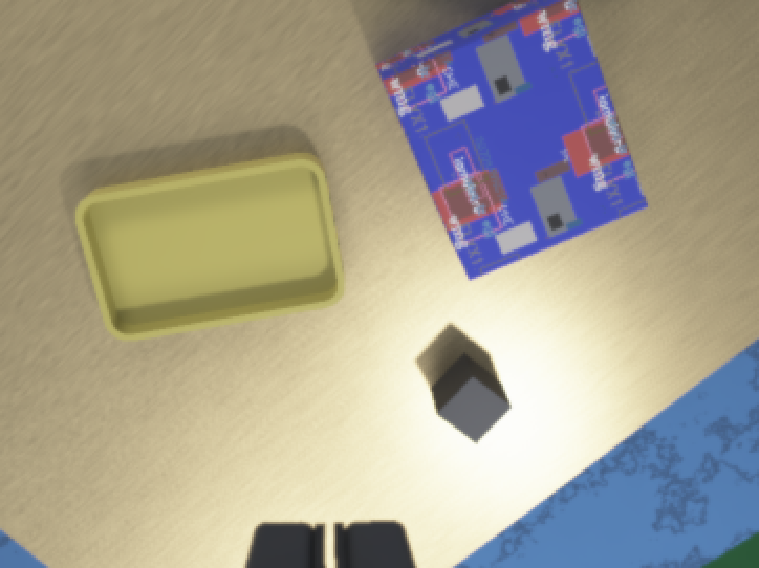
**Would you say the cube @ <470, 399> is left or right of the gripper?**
The lateral correction needed for the cube @ <470, 399> is to the right.

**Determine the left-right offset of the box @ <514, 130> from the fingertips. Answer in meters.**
The lateral offset of the box @ <514, 130> from the gripper fingertips is 0.073 m to the right.

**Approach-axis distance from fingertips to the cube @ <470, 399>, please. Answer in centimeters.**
Measured along the approach axis, the fingertips are short of the cube @ <470, 399> by 28.3 cm.

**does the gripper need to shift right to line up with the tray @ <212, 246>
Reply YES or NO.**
NO

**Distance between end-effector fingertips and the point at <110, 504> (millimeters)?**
From the end effector fingertips to the point at <110, 504> it is 392 mm.

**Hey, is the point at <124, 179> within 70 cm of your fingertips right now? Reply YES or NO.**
YES

